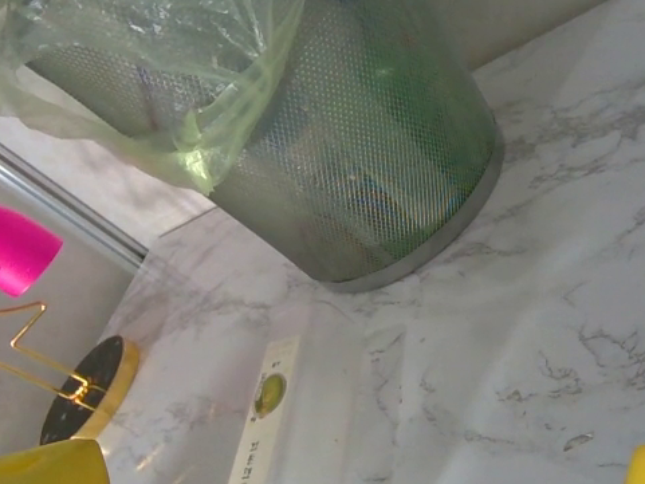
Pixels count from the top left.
Prompt: Taking depth into account, what's the distance between the point at column 557, row 299 and the point at column 341, row 428?
Response: Approx. 15.7 cm.

Prompt: farther from camera: the point at column 172, row 456 or the point at column 341, row 428?
Response: The point at column 172, row 456.

Prompt: what is distance of the point at column 342, row 111 to the camera
Response: Approx. 32.0 cm.

Prompt: Estimate the distance from the camera to the point at column 34, row 70.
Response: Approx. 28.6 cm.

